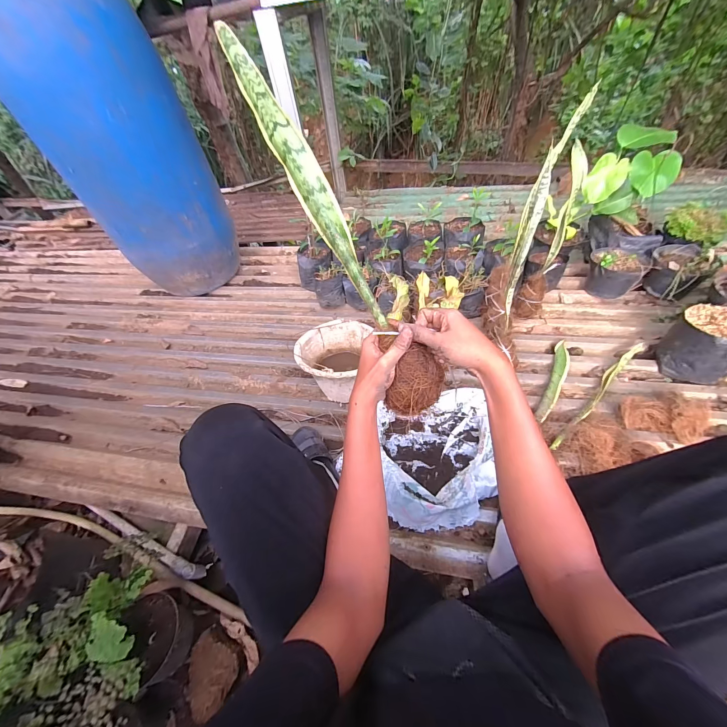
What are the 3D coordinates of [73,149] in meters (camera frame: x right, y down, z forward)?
(-0.868, -0.641, 0.914)

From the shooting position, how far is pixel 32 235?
187.7cm

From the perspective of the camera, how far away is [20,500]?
35.25 inches

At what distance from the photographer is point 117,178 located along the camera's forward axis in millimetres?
981

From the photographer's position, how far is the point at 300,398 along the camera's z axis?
0.977 m

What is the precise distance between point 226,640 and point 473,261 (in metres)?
1.184

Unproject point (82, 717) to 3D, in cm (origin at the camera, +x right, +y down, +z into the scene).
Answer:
(-39.7, 50.1, 43.2)

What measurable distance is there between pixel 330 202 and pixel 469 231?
0.911 metres

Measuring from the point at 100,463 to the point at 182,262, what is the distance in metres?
0.769

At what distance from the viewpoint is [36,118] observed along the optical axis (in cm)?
85.7

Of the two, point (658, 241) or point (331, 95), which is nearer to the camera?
point (658, 241)

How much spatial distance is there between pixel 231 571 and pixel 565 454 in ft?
2.488

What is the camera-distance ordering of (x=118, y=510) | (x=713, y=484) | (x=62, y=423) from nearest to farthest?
1. (x=713, y=484)
2. (x=118, y=510)
3. (x=62, y=423)

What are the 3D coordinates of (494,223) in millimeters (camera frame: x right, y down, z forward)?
(608, -649, 1415)

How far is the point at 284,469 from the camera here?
1.231ft

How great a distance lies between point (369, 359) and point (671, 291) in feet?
3.590

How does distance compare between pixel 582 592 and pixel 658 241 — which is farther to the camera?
pixel 658 241

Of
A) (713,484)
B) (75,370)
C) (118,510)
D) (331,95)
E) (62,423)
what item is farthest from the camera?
(331,95)

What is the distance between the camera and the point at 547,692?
331 millimetres

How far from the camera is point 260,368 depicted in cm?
106.9

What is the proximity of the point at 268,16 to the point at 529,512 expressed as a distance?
4.686 ft

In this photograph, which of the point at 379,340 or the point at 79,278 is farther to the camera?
the point at 79,278

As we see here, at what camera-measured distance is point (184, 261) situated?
1216mm
